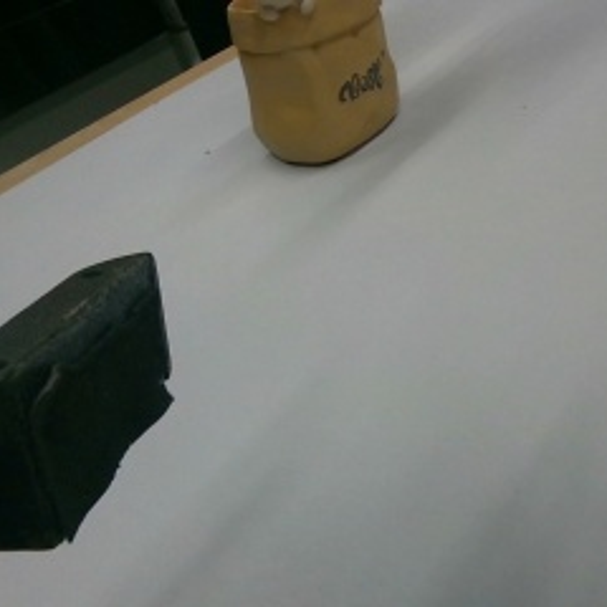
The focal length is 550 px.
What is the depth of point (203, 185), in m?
0.309
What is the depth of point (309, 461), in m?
0.164
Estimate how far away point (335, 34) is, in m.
0.257
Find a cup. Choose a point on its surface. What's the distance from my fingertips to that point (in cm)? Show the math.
Where the fingertips would meet: at (420, 313), depth ≈ 11.2 cm
Cup: at (317, 77), depth ≈ 26.3 cm
Ahead = object depth - fingertip depth = 26.3 - 11.2 = 15.1 cm
Right of the fingertips ≈ -3.6 cm
Down from the fingertips ≈ -11.1 cm
Distance = √(ahead² + right² + down²) = √(15.1² + (-3.6)² + (-11.1)²) = 19.1 cm
